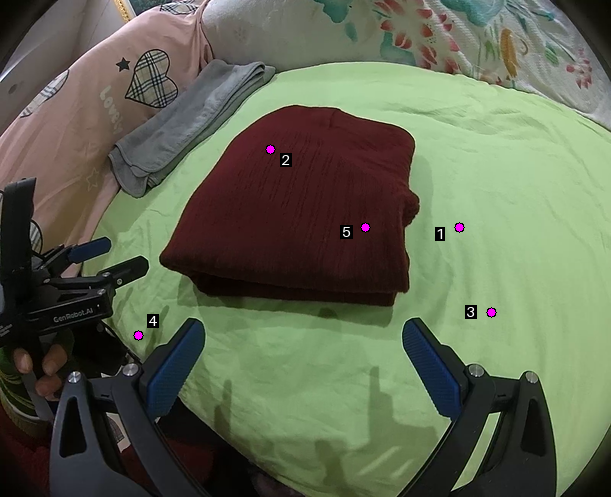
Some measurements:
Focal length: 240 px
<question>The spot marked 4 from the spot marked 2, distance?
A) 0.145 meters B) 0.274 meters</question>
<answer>B) 0.274 meters</answer>
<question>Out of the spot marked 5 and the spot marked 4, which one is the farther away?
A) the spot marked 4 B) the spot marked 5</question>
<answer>A) the spot marked 4</answer>
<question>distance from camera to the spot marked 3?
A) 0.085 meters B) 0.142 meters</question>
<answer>B) 0.142 meters</answer>
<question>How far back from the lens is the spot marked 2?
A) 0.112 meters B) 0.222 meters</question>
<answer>B) 0.222 meters</answer>
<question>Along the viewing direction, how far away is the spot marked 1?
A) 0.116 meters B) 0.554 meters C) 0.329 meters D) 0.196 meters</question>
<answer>D) 0.196 meters</answer>
